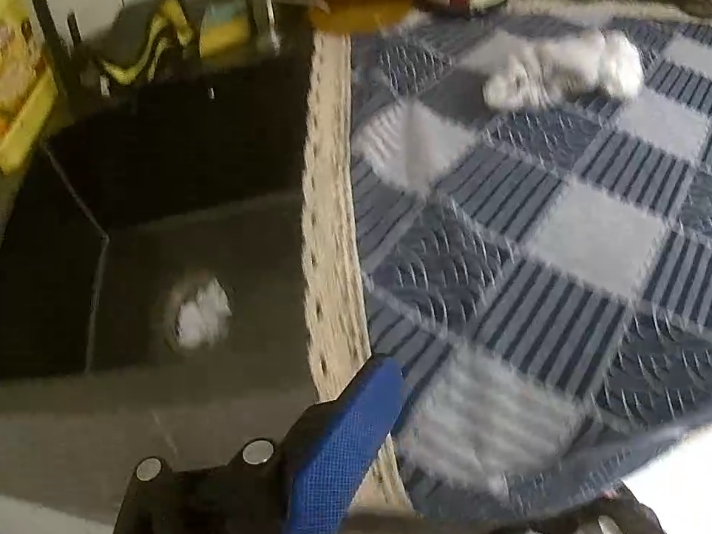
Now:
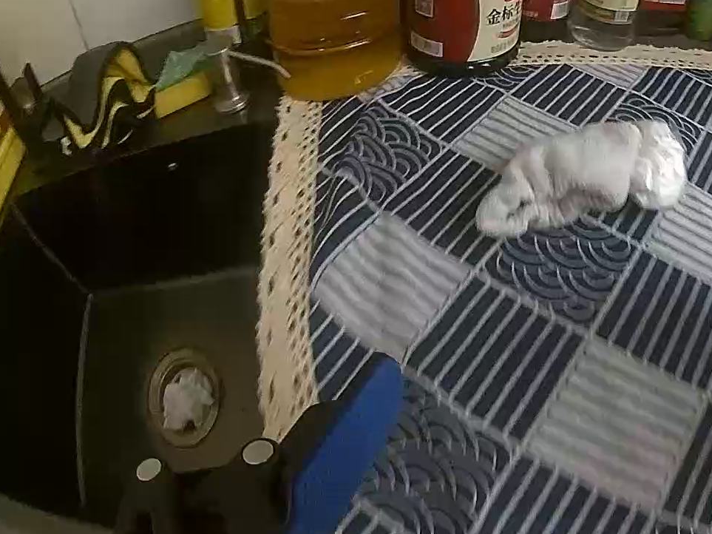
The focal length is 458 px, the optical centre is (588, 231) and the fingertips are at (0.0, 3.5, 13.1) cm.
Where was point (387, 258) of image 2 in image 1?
[410, 126]
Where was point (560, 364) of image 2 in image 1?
[550, 195]
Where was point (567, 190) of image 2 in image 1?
[551, 72]
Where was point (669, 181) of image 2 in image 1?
[630, 77]
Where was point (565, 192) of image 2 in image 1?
[550, 74]
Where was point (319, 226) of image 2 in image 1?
[355, 107]
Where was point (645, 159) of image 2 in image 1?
[610, 57]
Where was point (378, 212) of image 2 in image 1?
[402, 98]
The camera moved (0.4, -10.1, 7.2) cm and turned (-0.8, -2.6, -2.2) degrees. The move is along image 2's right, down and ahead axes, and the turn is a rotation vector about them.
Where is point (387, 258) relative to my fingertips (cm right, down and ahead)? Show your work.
Same point in image 1: (410, 126)
Lens distortion: too large to triangulate
Depth by eye ~ 24.6 cm
Right of the camera ~ -11.7 cm
Down from the camera ~ 1.6 cm
Offset = (right, down, depth) - fingertips = (-11.7, 1.6, 24.6) - (0.0, 3.5, 13.1) = (-11.7, -1.9, 11.5) cm
Is that point where the fingertips would close? no
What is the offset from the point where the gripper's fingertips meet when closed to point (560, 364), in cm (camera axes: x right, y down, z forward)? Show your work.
Same point in image 1: (550, 195)
Lens distortion: small
Without the rotation = (550, 195) rotated by (0.8, 2.6, 2.2) degrees = (572, 188)
Disparity in y = 188 - 364 = -176 px
Pixels from centre = 188 - 231 = -43 px
Depth = (focal length * move down - pixels from centre * move ahead) / disparity = (458 * (-10.1) - (-43) * 7.2) / (-176) = (-4625.8 - (-309.6)) / (-176) = -4316.2 / (-176) = 24.5 cm
Right of the camera ~ -1.6 cm
Down from the camera ~ 7.3 cm
Offset = (right, down, depth) - fingertips = (-1.6, 7.3, 24.5) - (0.0, 3.5, 13.1) = (-1.6, 3.8, 11.4) cm
Is that point where the fingertips would close? no
